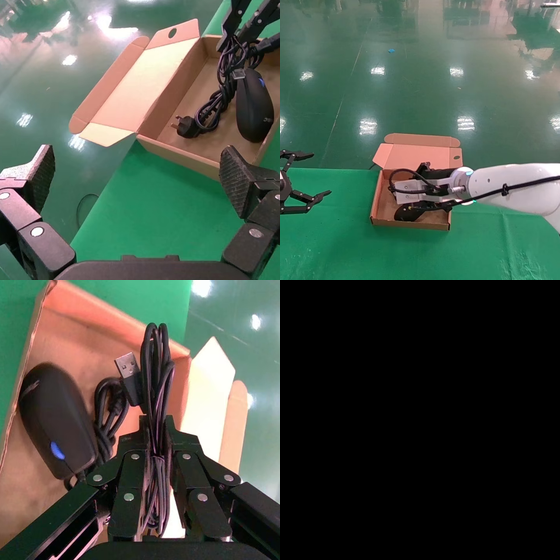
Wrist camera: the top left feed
| the black oval mouse at (254, 104) maximum length | 0.10 m |
| distance camera to the black oval mouse at (254, 104) | 0.34 m |
